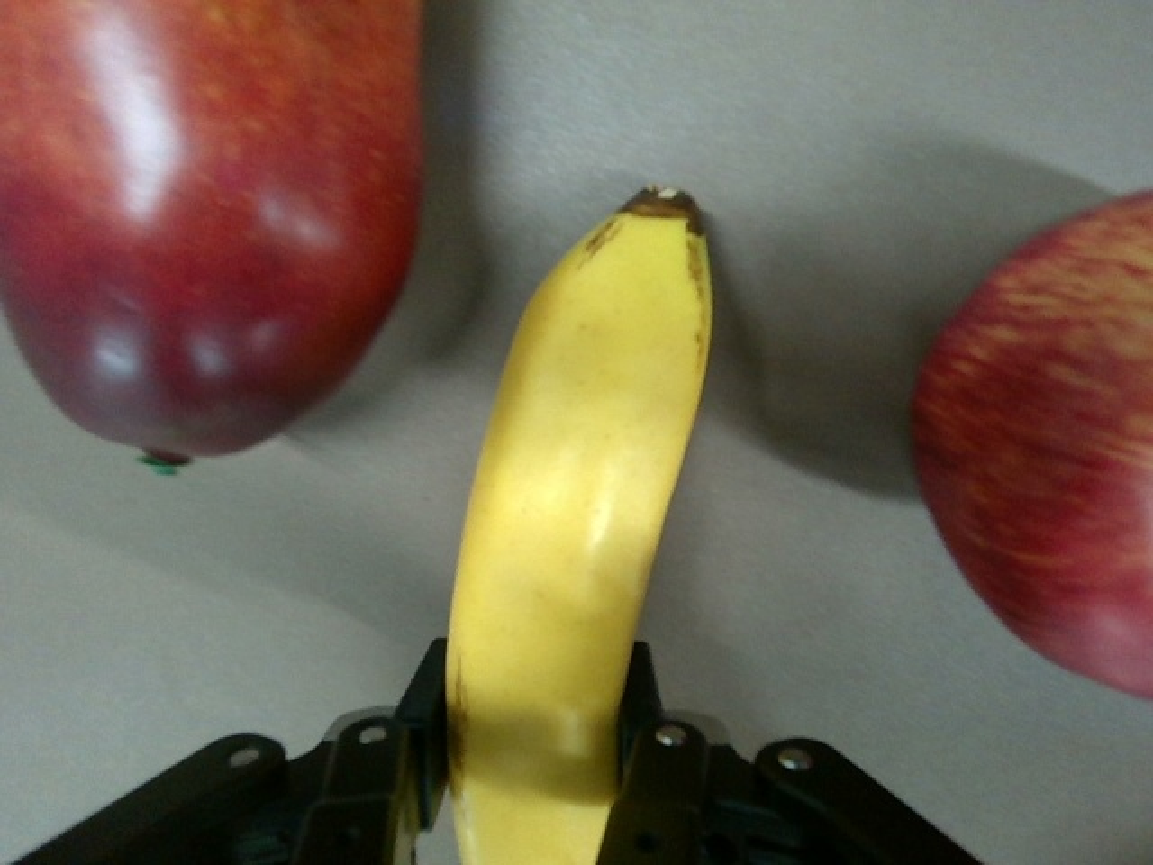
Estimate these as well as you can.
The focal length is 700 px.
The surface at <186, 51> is 2.2 in above the tabletop.
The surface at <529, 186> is 0.0 in above the tabletop.
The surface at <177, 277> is 2.1 in above the tabletop.
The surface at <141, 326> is 2.1 in above the tabletop.
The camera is 5.8 in above the tabletop.
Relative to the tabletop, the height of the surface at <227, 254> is 2.1 in.
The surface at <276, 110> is 2.0 in above the tabletop.
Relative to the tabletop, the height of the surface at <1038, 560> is 2.3 in.
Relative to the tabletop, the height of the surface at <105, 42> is 2.2 in.
